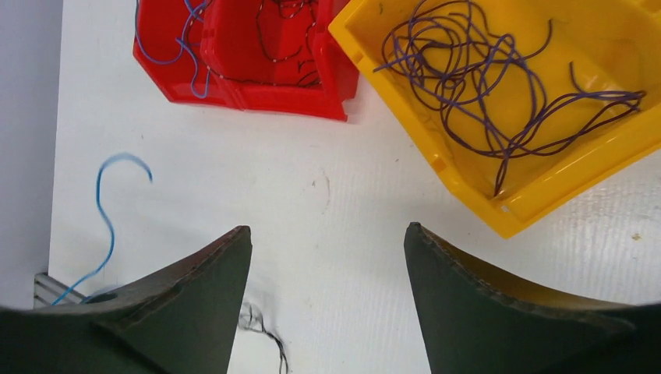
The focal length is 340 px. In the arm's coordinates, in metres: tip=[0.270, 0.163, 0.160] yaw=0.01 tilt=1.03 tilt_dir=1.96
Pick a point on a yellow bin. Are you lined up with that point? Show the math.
Yellow bin: pixel (606, 30)
Where the gripper would land if it went straight down: (422, 213)
Error right in the picture ≈ 0.116 m
Error up in the picture ≈ 0.100 m
Picture right, in the arm's axes = (cos(yaw), sin(yaw)) = (cos(0.01), sin(0.01)) = (1.000, 0.010)
Picture up, in the arm's axes = (-sin(yaw), cos(yaw)) = (-0.010, 1.000)
Move = error right × picture right + error up × picture up = 0.116 × (1.000, 0.010) + 0.100 × (-0.010, 1.000) = (0.115, 0.101) m
Target = tip + move = (0.270, 0.163) + (0.115, 0.101) = (0.385, 0.264) m
Distance to move = √(0.115² + 0.101²) = 0.153 m
Lined up (within 0.02 m)? 0.153 ≥ 0.02, so no
